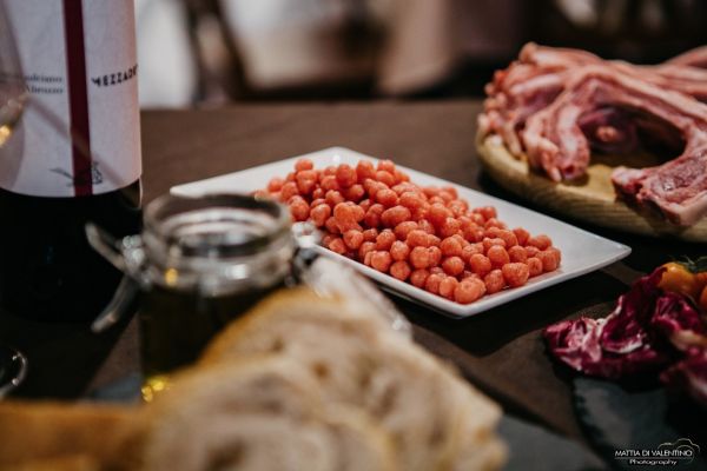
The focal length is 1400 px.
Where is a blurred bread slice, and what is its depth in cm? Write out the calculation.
Pixel: (305, 338)
Edge pixels: (223, 331), (395, 333)
Apparent size = √((395 - 223)² + (333 - 331)²) = 172 px
True size ≈ 6.5 cm
Distance = focal length · true size / apparent size = 1400 · 6.5 / 172 = 52.9 cm
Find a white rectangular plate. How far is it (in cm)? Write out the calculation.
Pixel: (514, 214)
Edge pixels: (171, 190), (623, 257)
Apparent size = √((623 - 171)² + (257 - 190)²) = 457 px
True size ≈ 26.6 cm
Distance = focal length · true size / apparent size = 1400 · 26.6 / 457 = 81.5 cm
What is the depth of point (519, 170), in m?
0.921
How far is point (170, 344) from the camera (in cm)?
59.0
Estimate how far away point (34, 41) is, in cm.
63.8
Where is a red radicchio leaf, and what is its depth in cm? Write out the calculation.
Pixel: (616, 336)
Edge pixels: (557, 358), (691, 314)
Apparent size = √((691 - 557)² + (358 - 314)²) = 141 px
True size ≈ 6.9 cm
Distance = focal length · true size / apparent size = 1400 · 6.9 / 141 = 68.5 cm
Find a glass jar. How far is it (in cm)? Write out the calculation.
Pixel: (199, 272)
Edge pixels: (143, 395), (263, 199)
Apparent size = √((263 - 143)² + (395 - 199)²) = 230 px
True size ≈ 9.5 cm
Distance = focal length · true size / apparent size = 1400 · 9.5 / 230 = 57.8 cm
